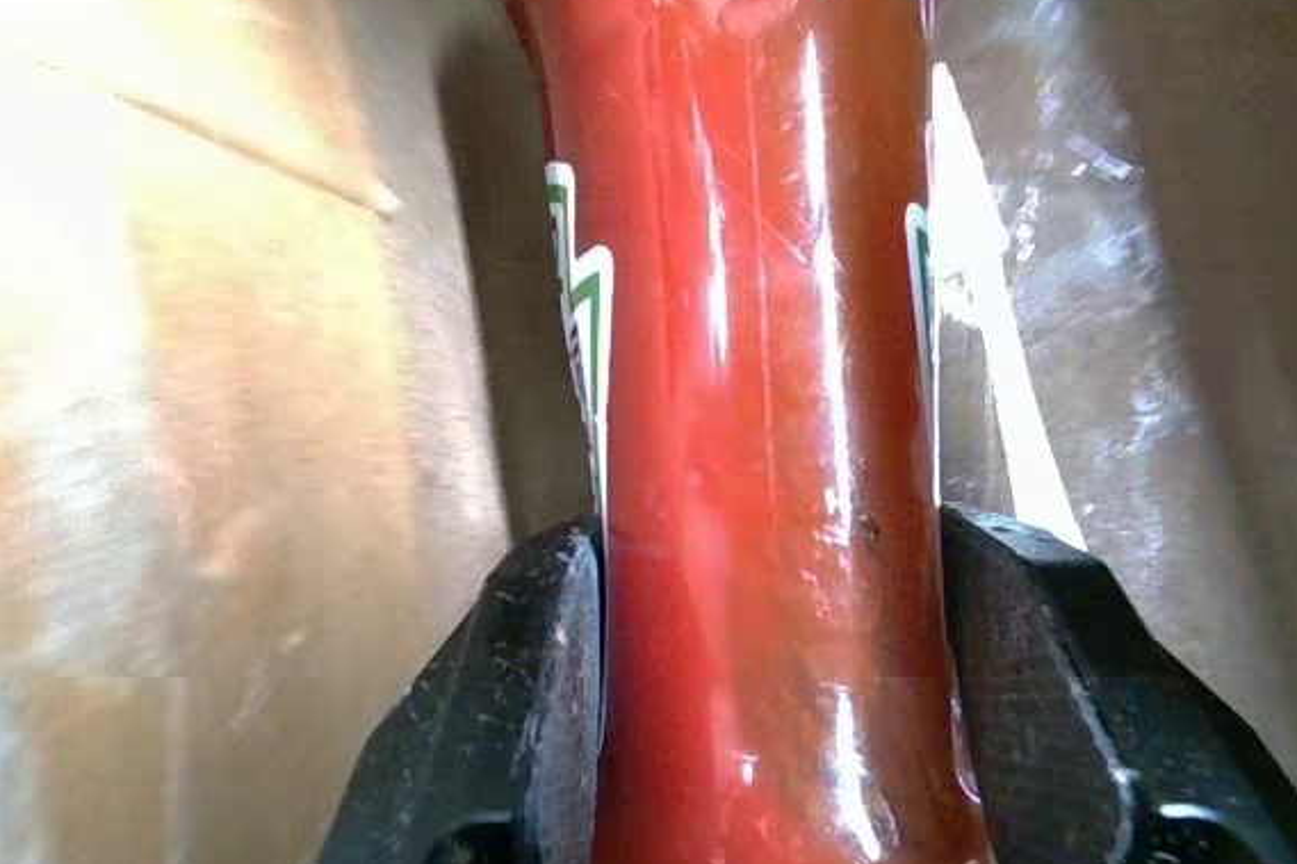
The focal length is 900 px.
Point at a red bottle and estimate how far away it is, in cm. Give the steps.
Position in the image: (730, 58)
Edges: (597, 462), (929, 432)
Span in the image = √((929 − 597)² + (462 − 432)²) = 333 px
True span ≈ 3.4 cm
Depth = focal length × true span / span in the image = 900 × 3.4 / 333 = 9.2 cm
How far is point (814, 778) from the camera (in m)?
0.084
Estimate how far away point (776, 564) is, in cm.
8.7
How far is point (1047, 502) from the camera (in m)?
0.122
